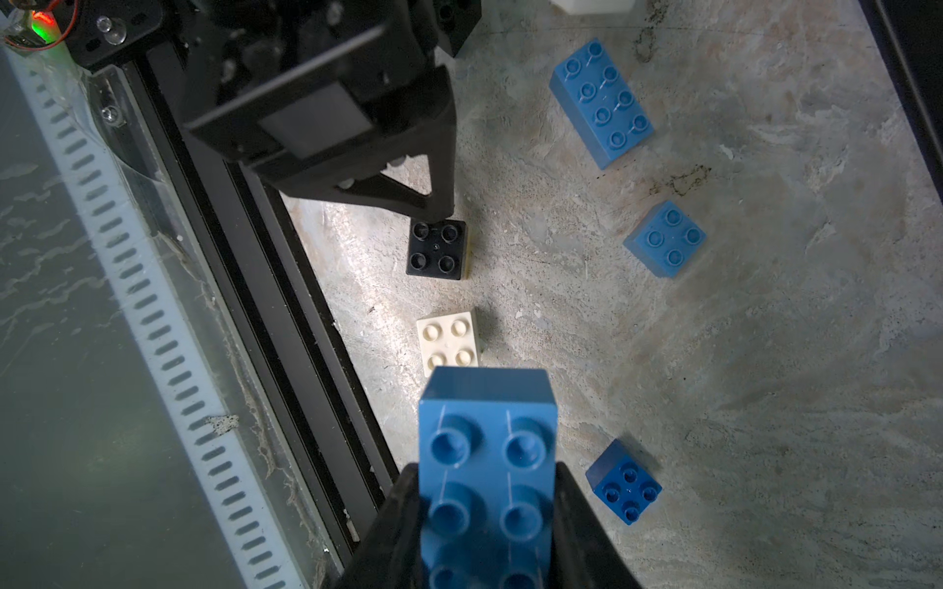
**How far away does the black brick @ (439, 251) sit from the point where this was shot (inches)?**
It's roughly 7.9 inches from the lens.

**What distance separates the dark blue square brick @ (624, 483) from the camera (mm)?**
About 210 millimeters.

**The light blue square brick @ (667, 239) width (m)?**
Around 0.035 meters across.

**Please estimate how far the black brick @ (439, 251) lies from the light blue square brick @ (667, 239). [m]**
Around 0.138 meters.

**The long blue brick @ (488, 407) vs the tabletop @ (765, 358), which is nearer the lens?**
The long blue brick is closer to the camera.

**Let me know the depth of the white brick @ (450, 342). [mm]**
Looks like 192 millimeters.

